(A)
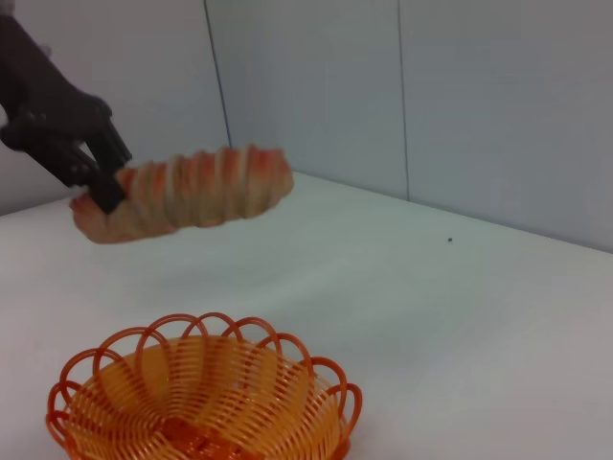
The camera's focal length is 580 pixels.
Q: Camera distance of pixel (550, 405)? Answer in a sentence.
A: The camera's distance to pixel (550, 405) comes out to 31.7 centimetres.
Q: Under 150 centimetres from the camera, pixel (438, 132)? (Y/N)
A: Y
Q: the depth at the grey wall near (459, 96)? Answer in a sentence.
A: The camera's distance to the grey wall near (459, 96) comes out to 55.3 centimetres.
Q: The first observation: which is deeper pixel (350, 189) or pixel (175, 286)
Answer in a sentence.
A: Of pixel (350, 189) and pixel (175, 286), the more remote from the camera is pixel (350, 189).
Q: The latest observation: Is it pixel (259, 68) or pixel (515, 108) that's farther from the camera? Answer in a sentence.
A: Given pixel (259, 68) and pixel (515, 108), the farther one from the lens is pixel (259, 68).
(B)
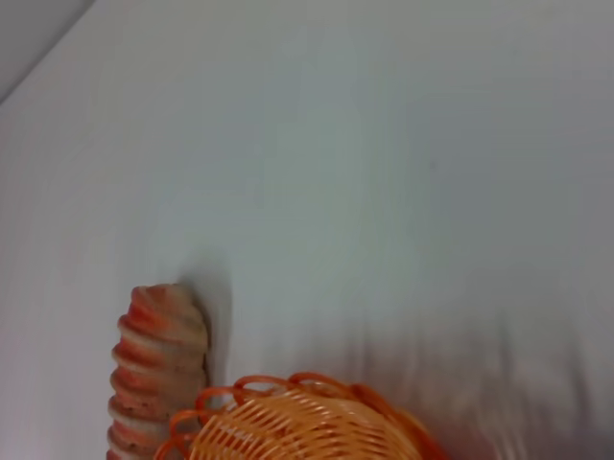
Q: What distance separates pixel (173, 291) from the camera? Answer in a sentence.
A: The range from the camera to pixel (173, 291) is 33.1 centimetres.
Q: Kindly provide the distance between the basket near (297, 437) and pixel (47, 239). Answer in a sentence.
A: The distance of the basket near (297, 437) from pixel (47, 239) is about 39.2 centimetres.
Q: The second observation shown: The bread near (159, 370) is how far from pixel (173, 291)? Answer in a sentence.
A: Measured in 3D, the distance from pixel (173, 291) to the bread near (159, 370) is 4.4 centimetres.
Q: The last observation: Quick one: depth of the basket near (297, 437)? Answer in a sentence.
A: Seen from the camera, the basket near (297, 437) lies at a depth of 22.0 centimetres.
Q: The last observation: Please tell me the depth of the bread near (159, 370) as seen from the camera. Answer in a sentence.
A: The depth of the bread near (159, 370) is 31.2 centimetres.
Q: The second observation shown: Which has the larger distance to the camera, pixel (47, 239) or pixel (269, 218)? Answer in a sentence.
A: Checking pixel (47, 239) against pixel (269, 218), the farther from the camera turns out to be pixel (47, 239).
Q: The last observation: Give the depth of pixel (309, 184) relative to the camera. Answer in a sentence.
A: The z-distance from the camera to pixel (309, 184) is 27.8 centimetres.
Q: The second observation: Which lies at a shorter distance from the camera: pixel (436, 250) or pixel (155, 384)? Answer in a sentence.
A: Comparing pixel (436, 250) with pixel (155, 384), the nearer to the camera is pixel (436, 250).
